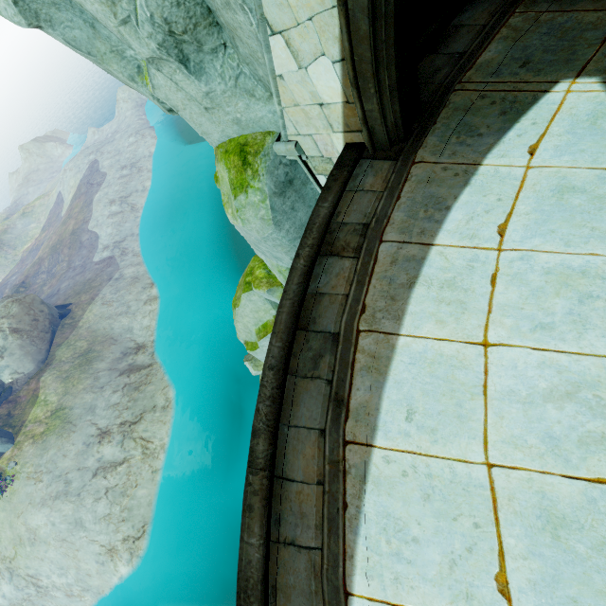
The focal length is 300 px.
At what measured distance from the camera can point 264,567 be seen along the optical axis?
2.52 m

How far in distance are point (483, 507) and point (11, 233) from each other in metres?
75.0

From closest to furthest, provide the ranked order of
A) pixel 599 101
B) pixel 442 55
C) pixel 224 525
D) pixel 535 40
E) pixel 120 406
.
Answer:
pixel 599 101 → pixel 535 40 → pixel 442 55 → pixel 224 525 → pixel 120 406

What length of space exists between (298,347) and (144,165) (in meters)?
52.3

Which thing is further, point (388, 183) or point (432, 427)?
point (388, 183)

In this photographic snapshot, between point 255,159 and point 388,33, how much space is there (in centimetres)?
309

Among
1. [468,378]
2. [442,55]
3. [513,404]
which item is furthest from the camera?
[442,55]

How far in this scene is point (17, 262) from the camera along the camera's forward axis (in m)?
50.5

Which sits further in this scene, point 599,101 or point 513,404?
point 599,101

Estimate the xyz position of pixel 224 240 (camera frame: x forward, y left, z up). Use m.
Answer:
(35.38, 9.12, 7.24)

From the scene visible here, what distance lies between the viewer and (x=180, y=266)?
33656 mm

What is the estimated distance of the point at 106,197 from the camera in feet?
137

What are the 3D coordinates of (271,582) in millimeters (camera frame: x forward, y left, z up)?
(2514, 263, -2321)

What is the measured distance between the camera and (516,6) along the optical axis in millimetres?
3412

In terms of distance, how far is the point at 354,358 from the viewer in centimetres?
286

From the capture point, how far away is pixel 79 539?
833 inches

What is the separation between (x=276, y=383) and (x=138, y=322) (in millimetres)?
31622

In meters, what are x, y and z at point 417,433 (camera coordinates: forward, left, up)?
(2.38, -0.90, -1.02)

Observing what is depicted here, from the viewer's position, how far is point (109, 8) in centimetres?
336

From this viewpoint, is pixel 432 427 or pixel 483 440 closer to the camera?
pixel 483 440

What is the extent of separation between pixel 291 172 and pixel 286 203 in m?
0.54

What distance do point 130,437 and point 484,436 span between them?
2773 cm

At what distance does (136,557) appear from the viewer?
21281 mm
